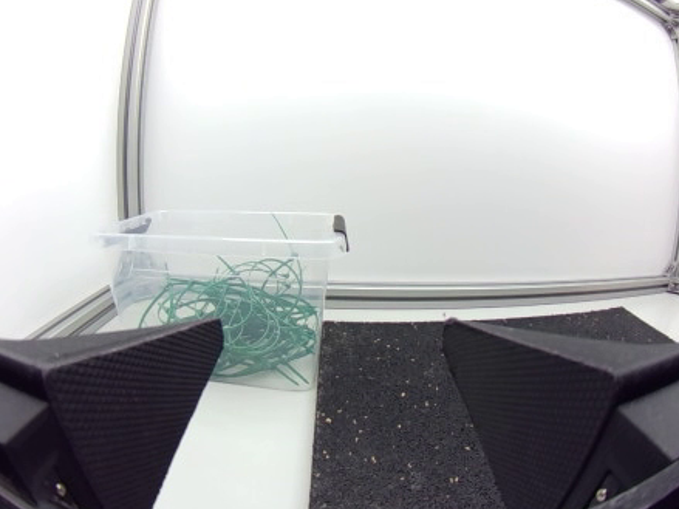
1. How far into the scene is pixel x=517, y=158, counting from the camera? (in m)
0.59
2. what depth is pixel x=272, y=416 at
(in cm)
32
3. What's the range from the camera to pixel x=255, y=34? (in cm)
53
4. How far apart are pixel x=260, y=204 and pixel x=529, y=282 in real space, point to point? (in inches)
22
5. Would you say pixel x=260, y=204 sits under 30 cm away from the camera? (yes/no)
no
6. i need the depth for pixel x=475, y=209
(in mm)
616
